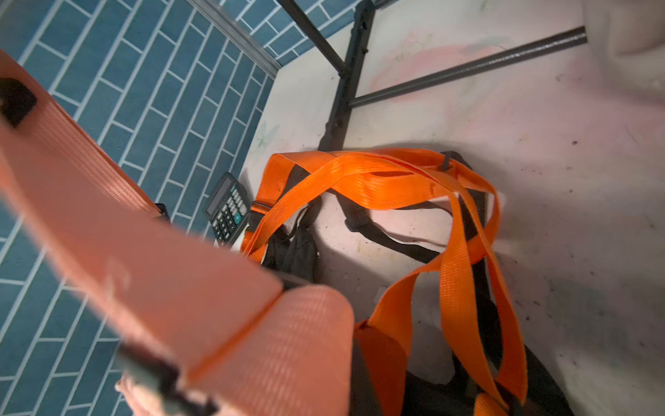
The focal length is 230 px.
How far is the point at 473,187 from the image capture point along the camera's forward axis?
19.0 cm

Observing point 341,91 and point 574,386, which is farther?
point 341,91

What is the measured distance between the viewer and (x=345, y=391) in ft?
0.23

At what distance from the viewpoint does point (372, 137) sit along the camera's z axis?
0.33 metres

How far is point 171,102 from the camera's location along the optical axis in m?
0.54

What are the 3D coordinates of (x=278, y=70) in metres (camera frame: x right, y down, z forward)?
(-0.157, -0.375, 0.650)

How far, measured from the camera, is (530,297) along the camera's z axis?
16.8 centimetres

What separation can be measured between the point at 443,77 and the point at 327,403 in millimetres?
317

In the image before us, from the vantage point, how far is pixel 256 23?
1.922 ft

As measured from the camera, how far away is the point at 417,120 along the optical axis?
0.936 feet

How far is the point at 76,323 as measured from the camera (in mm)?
458

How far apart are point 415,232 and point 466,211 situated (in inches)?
3.05

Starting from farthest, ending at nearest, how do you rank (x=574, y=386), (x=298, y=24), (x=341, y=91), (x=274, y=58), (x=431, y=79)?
1. (x=274, y=58)
2. (x=341, y=91)
3. (x=298, y=24)
4. (x=431, y=79)
5. (x=574, y=386)

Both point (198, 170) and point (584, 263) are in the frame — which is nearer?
point (584, 263)

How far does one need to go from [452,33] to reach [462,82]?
79 millimetres

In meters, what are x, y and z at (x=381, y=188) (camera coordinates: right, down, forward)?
(0.049, -0.026, 0.248)

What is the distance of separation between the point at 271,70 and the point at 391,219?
627 millimetres
